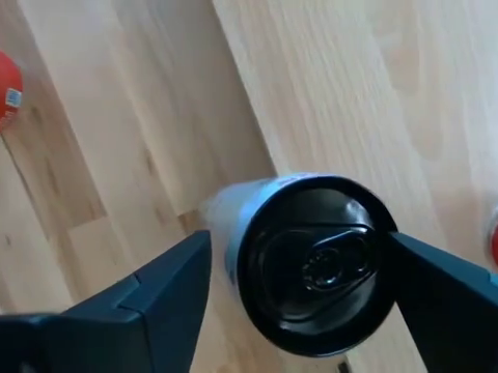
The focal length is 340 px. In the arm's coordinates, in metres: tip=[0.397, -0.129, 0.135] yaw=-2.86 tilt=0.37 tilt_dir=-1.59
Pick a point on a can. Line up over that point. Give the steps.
Can: at (301, 226)
Spot straight below the gripper: (306, 244)
Error right in the image: about -0.004 m
Error up in the image: about 0.007 m
Image right, in the arm's axes = (cos(yaw), sin(yaw)) = (cos(-2.86), sin(-2.86)) = (-0.961, -0.278)
Image up, in the arm's axes = (-sin(yaw), cos(yaw)) = (0.278, -0.961)
Move = error right * image right + error up * image up = -0.004 * (-0.961, -0.278) + 0.007 * (0.278, -0.961) = (0.006, -0.006) m
New position = tip + move = (0.397, -0.129) + (0.006, -0.006) = (0.403, -0.135) m
Length of the move = sqrt(0.006^2 + (-0.006)^2) = 0.008 m
Lined up to begin with (within 0.02 m)? 0.008 < 0.02, so yes
